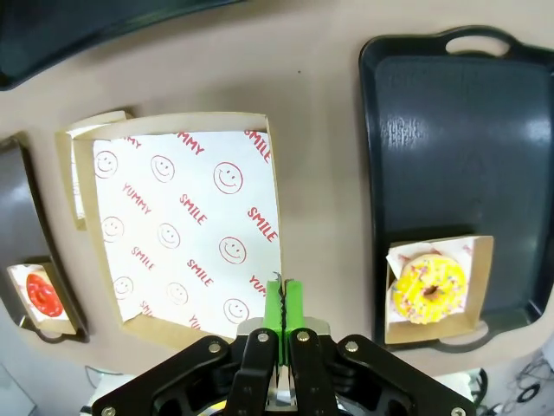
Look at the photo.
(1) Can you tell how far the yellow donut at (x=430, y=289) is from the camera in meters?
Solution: Approximately 0.339m.
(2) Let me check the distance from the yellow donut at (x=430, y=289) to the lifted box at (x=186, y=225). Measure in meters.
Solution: Roughly 0.298m.
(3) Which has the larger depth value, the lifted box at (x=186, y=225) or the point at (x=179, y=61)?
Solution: The point at (x=179, y=61) is the farther one.
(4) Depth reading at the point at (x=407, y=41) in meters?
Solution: It's roughly 0.263m from the lens.
